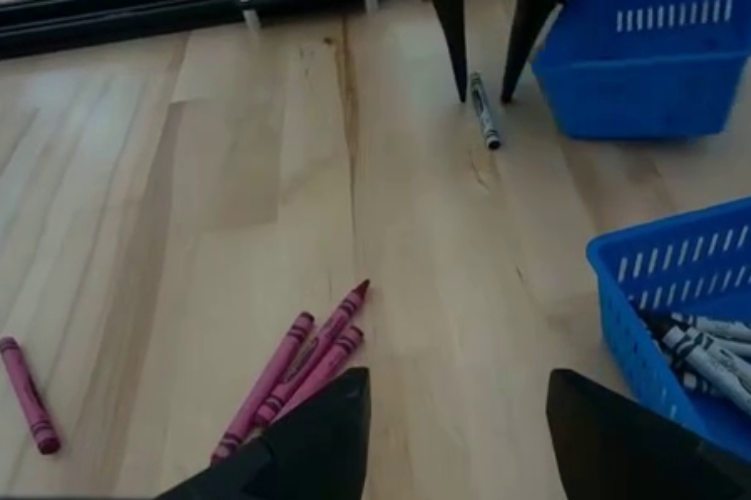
Input: Tell me how far the end effector's fingertips are from the pink crayon @ (298, 331). Reply in plain English.
Output: Around 172 millimeters to the pink crayon @ (298, 331).
Input: Distance, please: fingertips to the grey crayon @ (490, 136). Reply in plain English.
Output: I'd put it at 274 millimeters.
Input: does the magenta crayon @ (37, 420) fall within 100 millimeters of gripper tips
(yes/no)
Output: no
